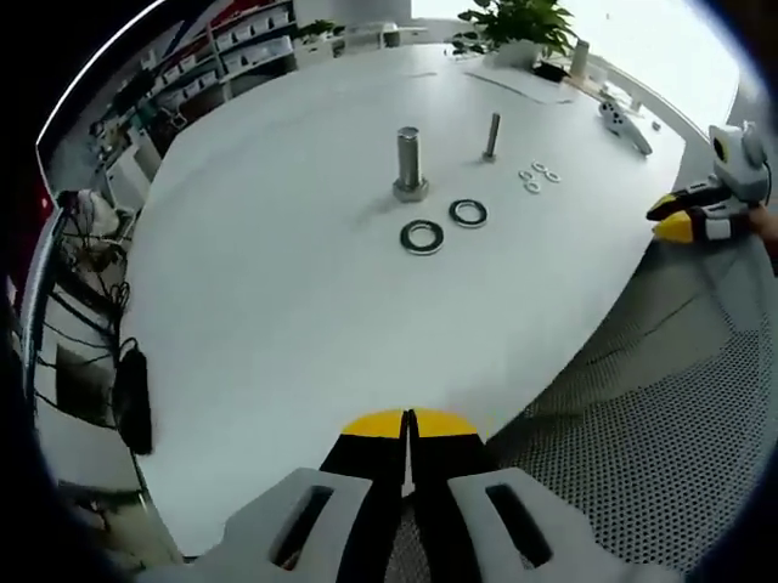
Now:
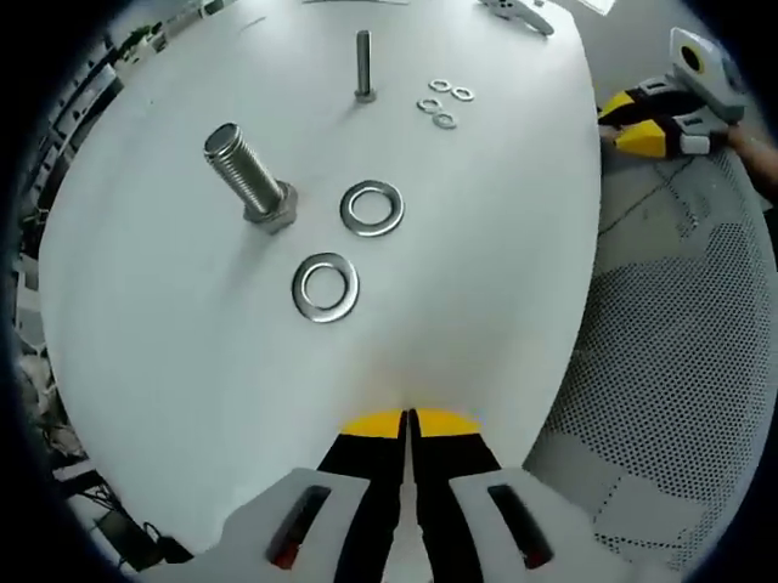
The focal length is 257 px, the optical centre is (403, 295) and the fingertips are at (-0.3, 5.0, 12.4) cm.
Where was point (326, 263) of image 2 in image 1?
[429, 227]
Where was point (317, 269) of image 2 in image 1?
[422, 227]
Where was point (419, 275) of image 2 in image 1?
[482, 256]
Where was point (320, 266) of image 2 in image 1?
[424, 226]
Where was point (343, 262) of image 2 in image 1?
[439, 230]
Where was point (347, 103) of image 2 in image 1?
[476, 157]
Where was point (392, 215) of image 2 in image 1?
[479, 221]
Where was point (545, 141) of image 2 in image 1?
[601, 225]
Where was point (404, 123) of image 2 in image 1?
[507, 180]
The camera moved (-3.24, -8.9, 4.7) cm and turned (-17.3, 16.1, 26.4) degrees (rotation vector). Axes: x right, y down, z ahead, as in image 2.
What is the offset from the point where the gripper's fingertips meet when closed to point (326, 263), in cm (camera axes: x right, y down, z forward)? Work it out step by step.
In image 1: (429, 227)
Lens distortion: small
Corrected for the turn = (429, 227) rotated by (17.3, -16.1, -26.4) degrees = (297, 145)
Shift in y = 145 − 263 = -118 px
Pixels from centre = 145 − 295 = -150 px
Depth = (focal length × move down − pixels from centre × move ahead) ÷ shift = (257 × (-8.9) − (-150) × 4.7) ÷ (-118) = (-2287.3 − (-705)) ÷ (-118) = -1582.3 ÷ (-118) = 13.4 cm
Right of the camera = (x − centre x) × depth ÷ focal length = (326 − 403) × 13.4 ÷ 257 = -4.0 cm
Down from the camera = (y − centre y) × depth ÷ focal length = (263 − 295) × 13.4 ÷ 257 = -1.7 cm
From the fingertips = (right, down, depth) − fingertips = (-4.0, -1.7, 13.4) − (-0.3, 5.0, 12.4) = (-3.7, -6.7, 1.0) cm
Between the fingers? no
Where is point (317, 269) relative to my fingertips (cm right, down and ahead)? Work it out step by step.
In image 1: (422, 227)
Lens distortion: small
Corrected for the turn = (422, 227) rotated by (17.3, -16.1, -26.4) degrees = (290, 148)
Shift in y = 148 − 269 = -121 px
Pixels from centre = 148 − 295 = -147 px
Depth = (focal length × move down − pixels from centre × move ahead) ÷ shift = (257 × (-8.9) − (-147) × 4.7) ÷ (-121) = (-2287.3 − (-690.9)) ÷ (-121) = -1596.4 ÷ (-121) = 13.2 cm
Right of the camera ≈ -4.6 cm
Down from the camera ≈ -1.4 cm
From the fingertips = (right, down, depth) − fingertips = (-4.6, -1.4, 13.2) − (-0.3, 5.0, 12.4) = (-4.3, -6.4, 0.8) cm
Between the fingers? no
